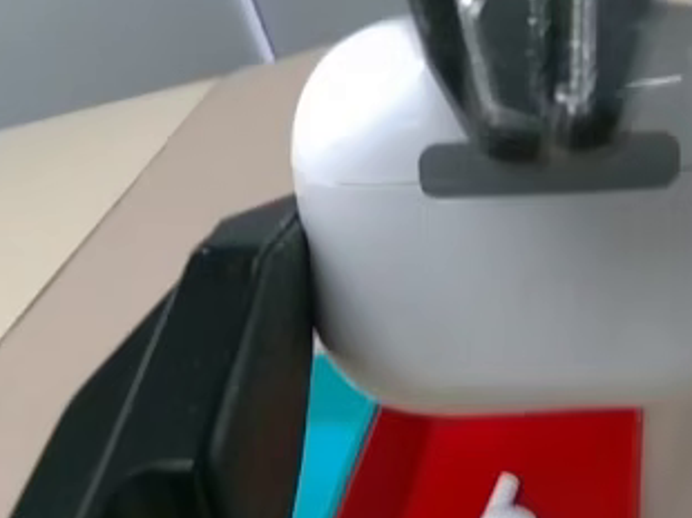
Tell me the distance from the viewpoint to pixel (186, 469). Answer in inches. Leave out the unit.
2.5
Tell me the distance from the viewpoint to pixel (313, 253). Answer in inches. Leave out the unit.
3.6
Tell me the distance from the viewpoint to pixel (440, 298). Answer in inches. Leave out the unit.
3.5
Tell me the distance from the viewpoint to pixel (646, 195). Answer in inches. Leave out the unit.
3.2
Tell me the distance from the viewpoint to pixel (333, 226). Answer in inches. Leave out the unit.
3.5
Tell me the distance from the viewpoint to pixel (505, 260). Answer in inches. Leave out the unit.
3.4
